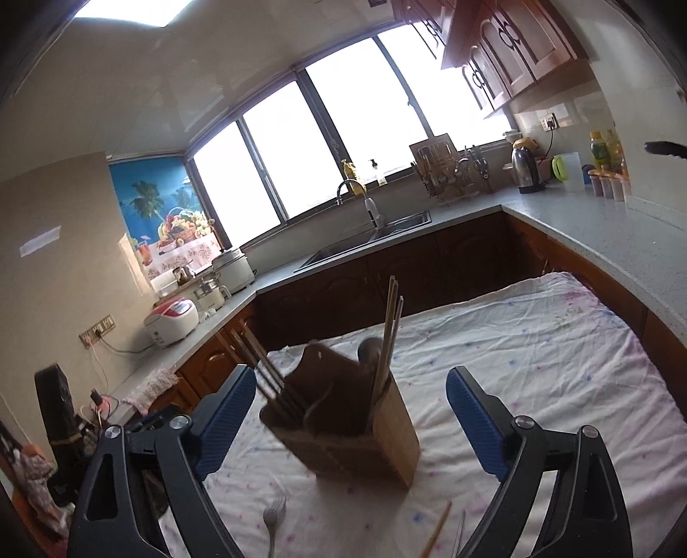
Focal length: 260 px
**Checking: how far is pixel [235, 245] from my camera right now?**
Close to 2.32 meters.

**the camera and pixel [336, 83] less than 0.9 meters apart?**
no

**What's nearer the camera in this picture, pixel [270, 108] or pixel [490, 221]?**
It's pixel [490, 221].

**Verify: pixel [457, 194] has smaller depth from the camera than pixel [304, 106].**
yes

